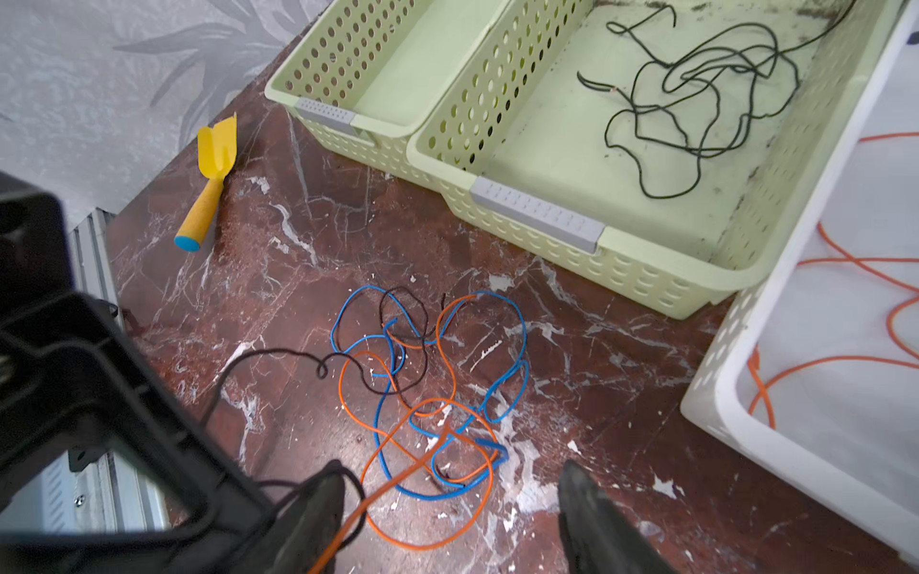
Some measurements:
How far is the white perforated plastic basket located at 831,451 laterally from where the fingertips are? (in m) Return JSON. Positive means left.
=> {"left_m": -0.196}
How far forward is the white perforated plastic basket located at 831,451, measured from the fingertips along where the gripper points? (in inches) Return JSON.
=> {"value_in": 2.1}
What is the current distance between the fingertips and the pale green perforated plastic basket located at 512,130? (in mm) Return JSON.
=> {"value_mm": 293}
